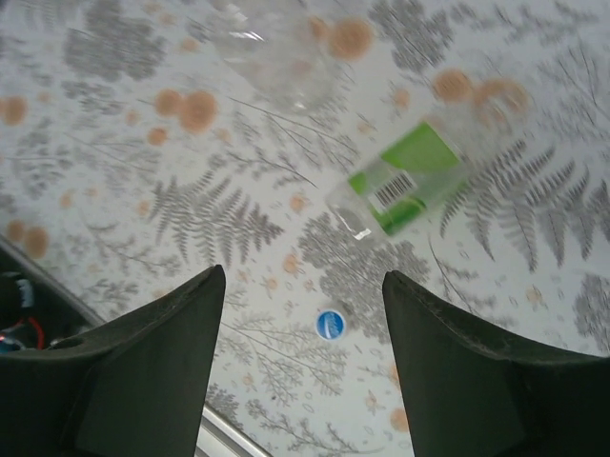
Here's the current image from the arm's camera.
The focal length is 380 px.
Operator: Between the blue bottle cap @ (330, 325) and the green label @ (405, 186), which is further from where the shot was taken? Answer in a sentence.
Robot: It would be the blue bottle cap.
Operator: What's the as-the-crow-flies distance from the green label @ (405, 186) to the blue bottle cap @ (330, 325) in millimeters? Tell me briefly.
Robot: Best guess: 136 millimetres.
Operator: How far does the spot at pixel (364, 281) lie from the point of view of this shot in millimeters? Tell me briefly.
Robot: Approximately 332 millimetres.
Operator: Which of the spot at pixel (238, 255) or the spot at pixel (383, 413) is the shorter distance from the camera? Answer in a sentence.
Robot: It looks like the spot at pixel (383, 413) is nearer.
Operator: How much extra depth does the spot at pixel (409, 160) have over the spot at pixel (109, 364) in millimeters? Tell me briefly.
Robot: 208 millimetres behind.
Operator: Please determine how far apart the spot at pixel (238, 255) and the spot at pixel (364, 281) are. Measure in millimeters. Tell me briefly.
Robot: Around 127 millimetres.
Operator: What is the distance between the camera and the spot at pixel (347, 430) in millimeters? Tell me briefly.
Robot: Around 327 millimetres.
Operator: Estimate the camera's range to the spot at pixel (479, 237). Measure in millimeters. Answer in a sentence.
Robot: I'd say 306 millimetres.
